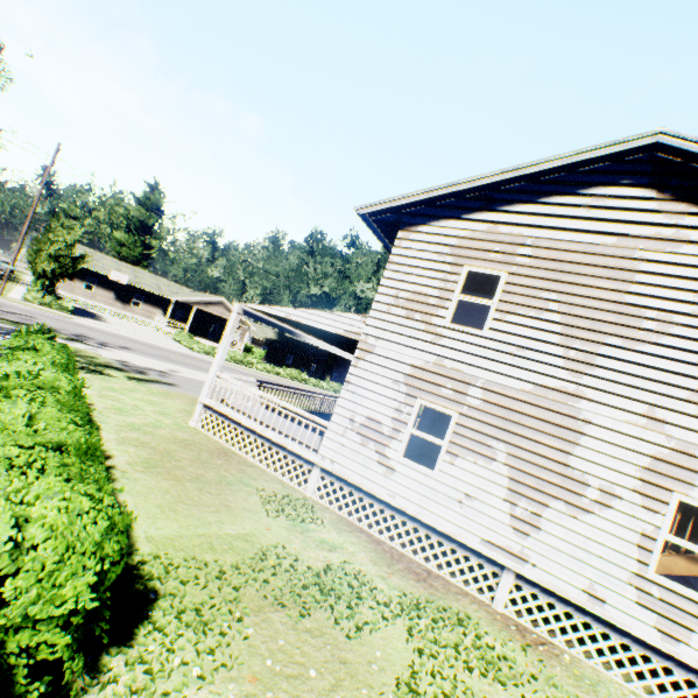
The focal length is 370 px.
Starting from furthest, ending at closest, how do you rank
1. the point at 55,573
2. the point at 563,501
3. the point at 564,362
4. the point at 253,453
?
the point at 253,453 → the point at 564,362 → the point at 563,501 → the point at 55,573

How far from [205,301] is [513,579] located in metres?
44.0

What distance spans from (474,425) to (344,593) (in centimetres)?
443

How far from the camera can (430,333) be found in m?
9.44

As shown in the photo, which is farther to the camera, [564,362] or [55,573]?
[564,362]

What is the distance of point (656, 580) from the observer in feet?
21.7

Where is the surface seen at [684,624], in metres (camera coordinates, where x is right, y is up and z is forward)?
(5.70, -4.68, 6.34)

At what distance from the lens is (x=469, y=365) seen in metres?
8.85

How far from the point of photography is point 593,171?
8562 millimetres

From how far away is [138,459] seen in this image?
27.5ft

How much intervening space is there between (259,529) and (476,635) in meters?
4.27

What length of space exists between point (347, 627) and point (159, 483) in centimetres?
474

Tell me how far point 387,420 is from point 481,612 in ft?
14.2

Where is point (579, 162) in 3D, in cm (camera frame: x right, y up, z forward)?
(502, 406, 831)

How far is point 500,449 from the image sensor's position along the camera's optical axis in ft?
26.8

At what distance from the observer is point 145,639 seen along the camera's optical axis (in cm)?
393

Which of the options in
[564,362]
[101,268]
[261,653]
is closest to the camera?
[261,653]

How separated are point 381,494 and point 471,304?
8.29 metres

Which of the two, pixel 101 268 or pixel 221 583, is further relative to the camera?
pixel 101 268

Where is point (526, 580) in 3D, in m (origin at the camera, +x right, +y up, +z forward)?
(3.58, -4.71, 7.53)

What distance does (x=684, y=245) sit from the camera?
752cm

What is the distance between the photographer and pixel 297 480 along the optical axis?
10.3m

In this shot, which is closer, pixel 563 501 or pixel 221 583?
pixel 221 583
